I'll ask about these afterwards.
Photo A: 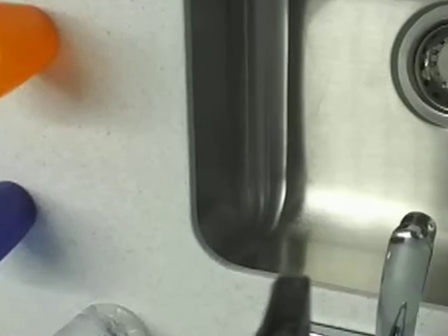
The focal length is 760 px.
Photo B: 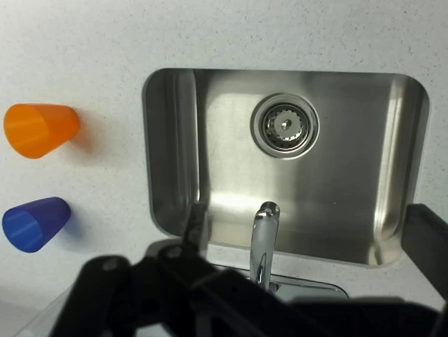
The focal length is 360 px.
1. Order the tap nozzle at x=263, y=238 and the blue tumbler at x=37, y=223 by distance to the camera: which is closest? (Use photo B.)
The tap nozzle.
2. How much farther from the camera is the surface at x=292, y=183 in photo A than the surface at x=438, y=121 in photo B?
33.3 cm.
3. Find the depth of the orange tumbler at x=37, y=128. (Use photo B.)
Roughly 51.0 cm.
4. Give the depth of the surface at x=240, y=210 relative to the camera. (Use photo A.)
Roughly 73.8 cm.
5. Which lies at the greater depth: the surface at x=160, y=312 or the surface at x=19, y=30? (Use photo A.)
The surface at x=160, y=312.
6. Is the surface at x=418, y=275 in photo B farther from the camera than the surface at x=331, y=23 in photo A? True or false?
False.
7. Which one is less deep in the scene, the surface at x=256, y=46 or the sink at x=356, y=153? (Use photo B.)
The surface at x=256, y=46.
